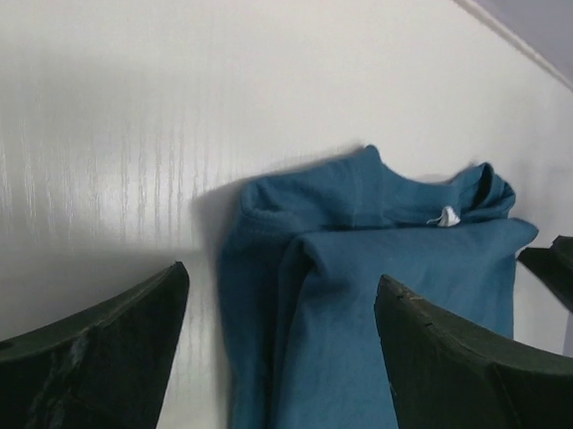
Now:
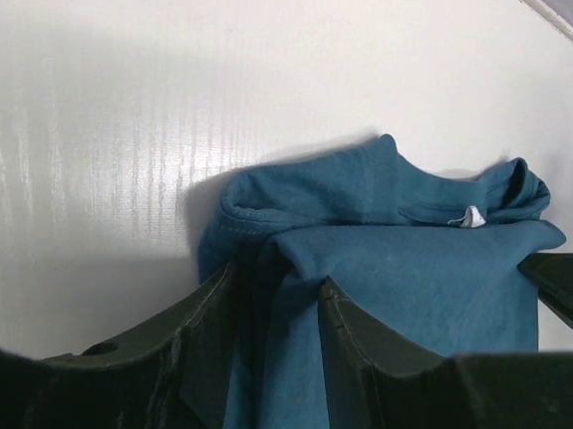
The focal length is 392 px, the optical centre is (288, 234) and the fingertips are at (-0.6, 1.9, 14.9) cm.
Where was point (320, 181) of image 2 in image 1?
[316, 188]
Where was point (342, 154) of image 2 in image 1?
[334, 164]
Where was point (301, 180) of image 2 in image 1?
[299, 188]
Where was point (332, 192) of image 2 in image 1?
[326, 198]
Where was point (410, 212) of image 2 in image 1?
[393, 214]
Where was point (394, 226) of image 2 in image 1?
[386, 229]
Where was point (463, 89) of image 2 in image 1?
[435, 102]
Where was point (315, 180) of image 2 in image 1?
[311, 188]
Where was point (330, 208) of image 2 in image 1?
[325, 212]
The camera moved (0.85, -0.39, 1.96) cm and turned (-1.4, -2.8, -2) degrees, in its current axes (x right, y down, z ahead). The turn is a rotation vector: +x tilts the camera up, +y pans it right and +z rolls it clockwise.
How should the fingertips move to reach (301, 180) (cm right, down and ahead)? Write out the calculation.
Match in image 1: (299, 188)
Lens distortion: small
Without the rotation = (299, 188) rotated by (1.4, 2.8, 2) degrees = (320, 179)
Shift in x = 320 - 301 = 19 px
Pixels from centre = 320 - 288 = 32 px
Depth = (focal length × move right - pixels from centre × move ahead) / shift = (392 × 0.85 - 32 × 1.96) / 19 = (333.2 - 62.72) / 19 = 270.48 / 19 = 14.2 cm
Right of the camera = (x - centre x) × depth / focal length = (301 - 288) × 14.2 / 392 = 0.5 cm
Down from the camera = (y - centre y) × depth / focal length = (180 - 234) × 14.2 / 392 = -2.0 cm
Offset = (right, down, depth) - fingertips = (0.5, -2.0, 14.2) - (-0.6, 1.9, 14.9) = (1.1, -3.9, -0.7) cm
If I closed now, would that point be between the fingertips? no
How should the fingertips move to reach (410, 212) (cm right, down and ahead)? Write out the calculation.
Match in image 1: (393, 214)
Lens distortion: small
Without the rotation = (393, 214) rotated by (1.4, 2.8, 2) degrees = (415, 208)
Shift in x = 415 - 410 = 5 px, too small to triangulate
Depth ≈ 20.2 cm
Right of the camera = (x - centre x) × depth / focal length = (410 - 288) × 20.2 / 392 = 6.3 cm
Down from the camera = (y - centre y) × depth / focal length = (212 - 234) × 20.2 / 392 = -1.1 cm
Offset = (right, down, depth) - fingertips = (6.3, -1.1, 20.2) - (-0.6, 1.9, 14.9) = (6.9, -3.0, 5.3) cm
If I closed now, would that point be between the fingertips? no
